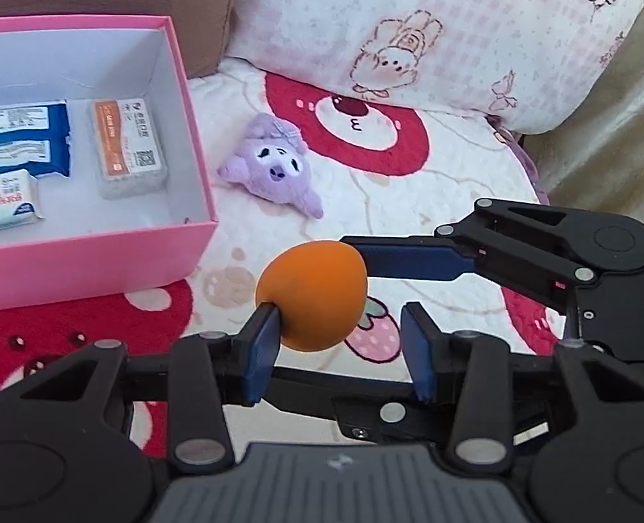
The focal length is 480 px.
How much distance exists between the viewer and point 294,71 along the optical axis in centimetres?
52.8

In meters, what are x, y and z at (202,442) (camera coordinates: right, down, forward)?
(-0.019, 0.029, 0.070)

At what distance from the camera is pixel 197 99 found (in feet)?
1.56

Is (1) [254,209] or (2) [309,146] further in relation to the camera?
(2) [309,146]

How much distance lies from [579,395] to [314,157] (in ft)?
1.52

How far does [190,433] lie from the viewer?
0.07m

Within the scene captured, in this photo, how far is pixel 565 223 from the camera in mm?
189

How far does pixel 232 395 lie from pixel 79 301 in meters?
0.29

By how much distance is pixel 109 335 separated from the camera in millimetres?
344

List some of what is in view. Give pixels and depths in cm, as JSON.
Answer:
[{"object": "orange egg-shaped sponge", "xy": [314, 297], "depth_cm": 15.7}, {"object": "small purple plush", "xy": [273, 162], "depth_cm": 44.2}, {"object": "pink box", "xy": [13, 265], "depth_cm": 25.3}, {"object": "orange-labelled case", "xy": [129, 146], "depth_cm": 38.1}]

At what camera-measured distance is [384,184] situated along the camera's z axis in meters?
0.54

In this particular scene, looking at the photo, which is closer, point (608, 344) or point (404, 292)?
point (608, 344)

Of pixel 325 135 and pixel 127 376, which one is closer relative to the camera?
pixel 127 376

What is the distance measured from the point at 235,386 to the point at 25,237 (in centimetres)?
32.3

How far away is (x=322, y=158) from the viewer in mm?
519

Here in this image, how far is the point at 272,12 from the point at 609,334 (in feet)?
1.47

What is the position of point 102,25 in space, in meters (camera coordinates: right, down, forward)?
(-0.186, -0.191, 0.336)

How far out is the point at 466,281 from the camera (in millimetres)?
529
